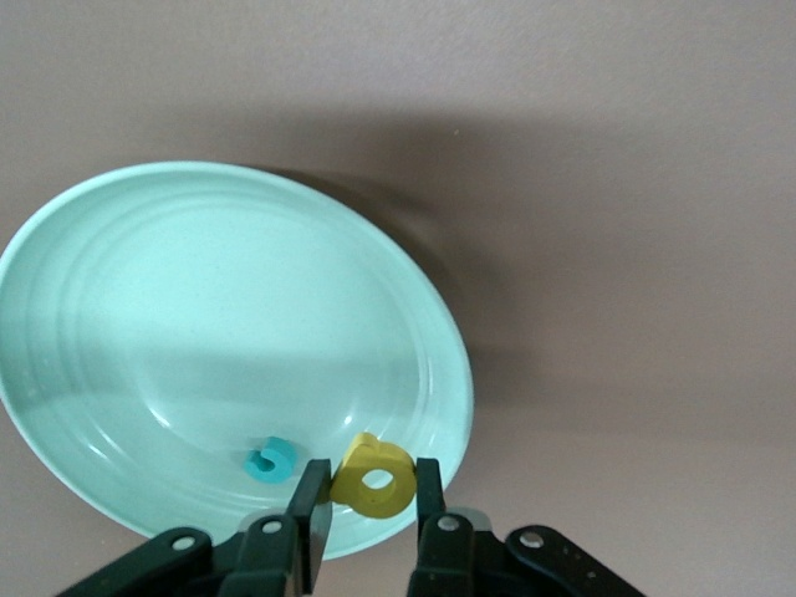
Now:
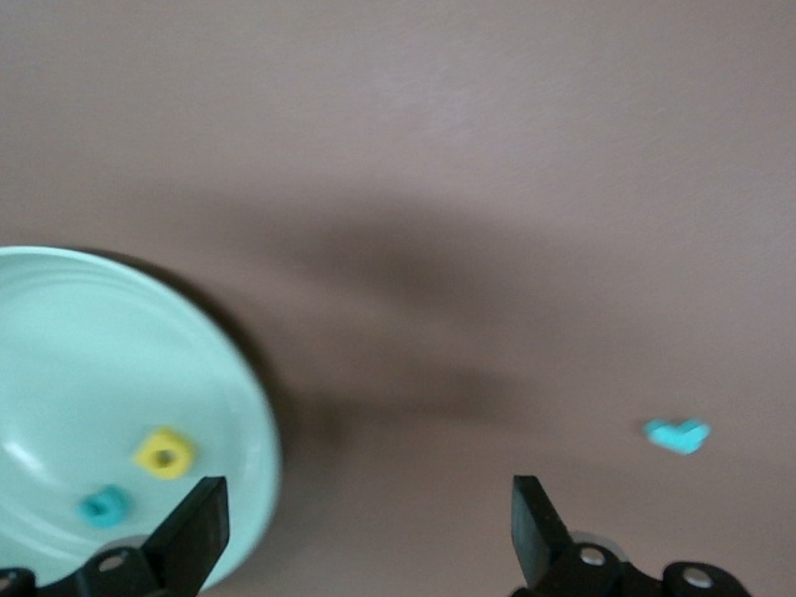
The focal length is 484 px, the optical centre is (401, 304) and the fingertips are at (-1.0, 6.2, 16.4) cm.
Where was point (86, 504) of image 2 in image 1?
[251, 461]
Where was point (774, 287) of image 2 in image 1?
out of view
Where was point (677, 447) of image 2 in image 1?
out of view
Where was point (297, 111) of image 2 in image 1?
out of view
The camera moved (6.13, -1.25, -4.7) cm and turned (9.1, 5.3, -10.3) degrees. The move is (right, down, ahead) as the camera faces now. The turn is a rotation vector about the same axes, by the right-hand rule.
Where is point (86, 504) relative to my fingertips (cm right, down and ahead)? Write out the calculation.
Match in image 1: (251, 461)
Lens distortion: small
Corrected for the turn = (251, 461) rotated by (-9.1, -5.3, 10.3) degrees = (153, 521)
Parallax in x = 153 - 86 = 67 px
Pixels from centre = 153 - 401 = -248 px
Depth = (focal length × move right - pixels from centre × move ahead) / parallax = (484 × 6.13 - (-248) × (-4.7)) / 67 = (2966.92 - 1165.6) / 67 = 1801.32 / 67 = 26.9 cm
Right of the camera ≈ -17.8 cm
Down from the camera ≈ 11.3 cm
Offset = (right, down, depth) - fingertips = (-17.8, 11.3, 26.9) - (-1.0, 6.2, 16.4) = (-16.8, 5.1, 10.5) cm
Between the fingers? no
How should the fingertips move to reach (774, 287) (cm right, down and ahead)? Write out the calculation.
Match in image 1: out of view, so can't triangulate
Depth by eye ≈ 22.6 cm
Right of the camera ≈ 17.6 cm
Down from the camera ≈ -0.8 cm
Offset = (right, down, depth) - fingertips = (17.6, -0.8, 22.6) - (-1.0, 6.2, 16.4) = (18.6, -7.0, 6.2) cm
Between the fingers? no
